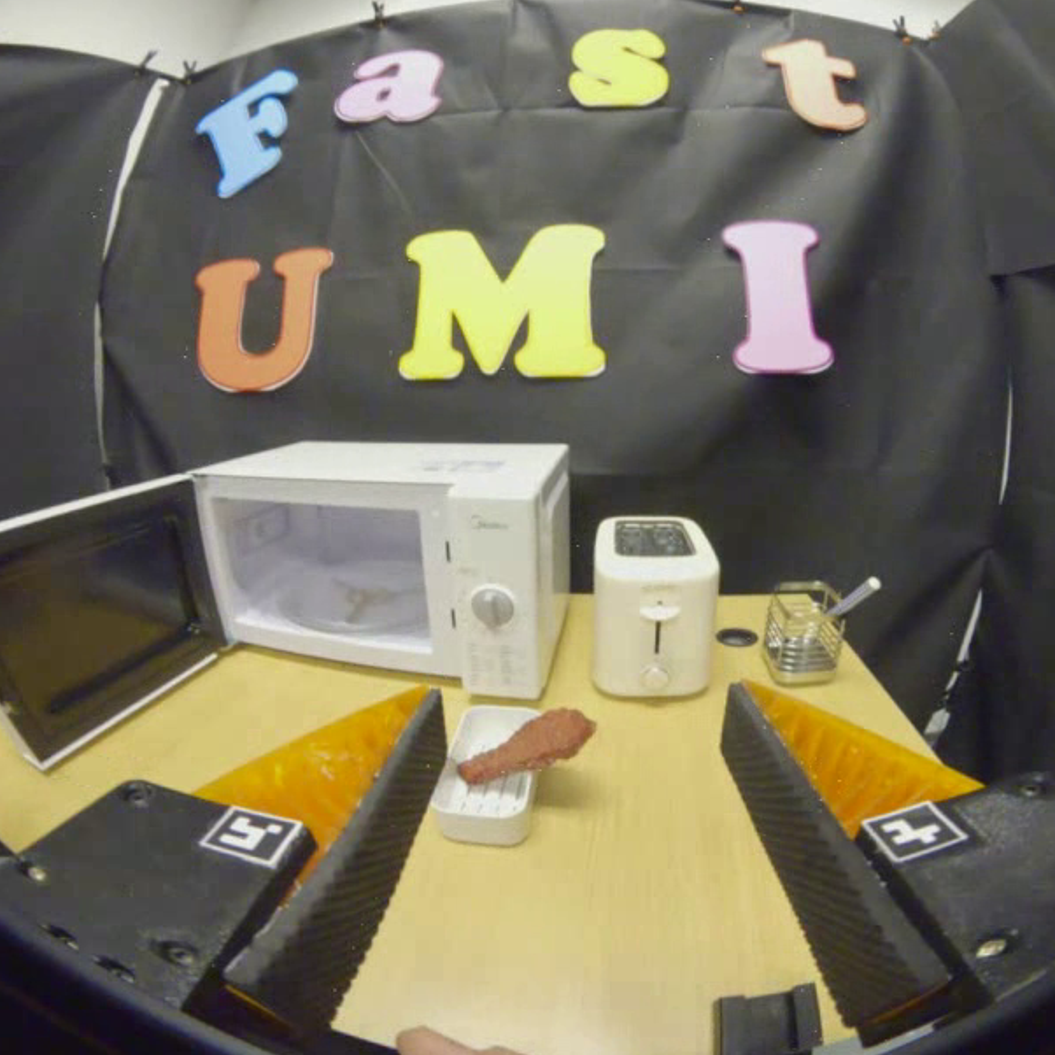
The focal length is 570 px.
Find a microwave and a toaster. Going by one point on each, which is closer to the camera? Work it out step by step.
Microwave: at (365, 552), depth ≈ 89.2 cm
Toaster: at (652, 547), depth ≈ 63.8 cm
Comparison: 63.8 < 89.2
Closer: toaster
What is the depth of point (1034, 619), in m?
0.655
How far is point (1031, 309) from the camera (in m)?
0.662
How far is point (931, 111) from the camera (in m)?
0.735
